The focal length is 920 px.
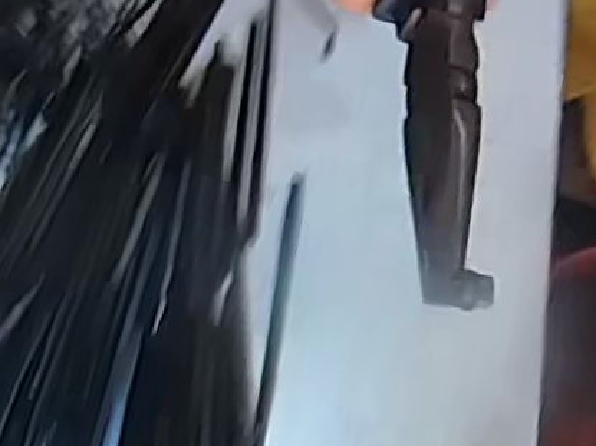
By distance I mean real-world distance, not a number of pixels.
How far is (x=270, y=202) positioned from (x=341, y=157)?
0.029 meters

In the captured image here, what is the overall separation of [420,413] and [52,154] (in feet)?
0.513

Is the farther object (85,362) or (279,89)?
(279,89)

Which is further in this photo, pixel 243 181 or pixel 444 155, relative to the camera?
pixel 243 181

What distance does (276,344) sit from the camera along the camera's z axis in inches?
12.15

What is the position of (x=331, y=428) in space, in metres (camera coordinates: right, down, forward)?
(0.011, 0.066, 0.302)

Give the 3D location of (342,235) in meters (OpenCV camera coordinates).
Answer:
(0.015, 0.004, 0.316)

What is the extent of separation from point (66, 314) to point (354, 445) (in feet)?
0.339

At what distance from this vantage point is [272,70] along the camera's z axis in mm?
334

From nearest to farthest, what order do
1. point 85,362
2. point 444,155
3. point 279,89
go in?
point 444,155
point 85,362
point 279,89

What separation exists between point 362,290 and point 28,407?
11.7 centimetres

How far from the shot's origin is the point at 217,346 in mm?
307

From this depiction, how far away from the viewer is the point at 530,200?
0.325 m

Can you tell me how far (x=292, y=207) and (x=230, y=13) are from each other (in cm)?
7.8

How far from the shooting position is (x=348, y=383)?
1.000ft

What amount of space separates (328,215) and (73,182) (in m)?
0.090

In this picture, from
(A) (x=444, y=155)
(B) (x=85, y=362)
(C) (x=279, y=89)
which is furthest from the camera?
(C) (x=279, y=89)

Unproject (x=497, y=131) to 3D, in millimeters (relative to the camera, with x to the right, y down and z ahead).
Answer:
(73, -34, 339)

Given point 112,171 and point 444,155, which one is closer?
point 444,155

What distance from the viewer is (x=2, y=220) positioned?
324mm

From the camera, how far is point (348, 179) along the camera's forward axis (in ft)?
1.049

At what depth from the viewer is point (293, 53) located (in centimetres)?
33.2

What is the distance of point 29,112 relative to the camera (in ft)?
1.100
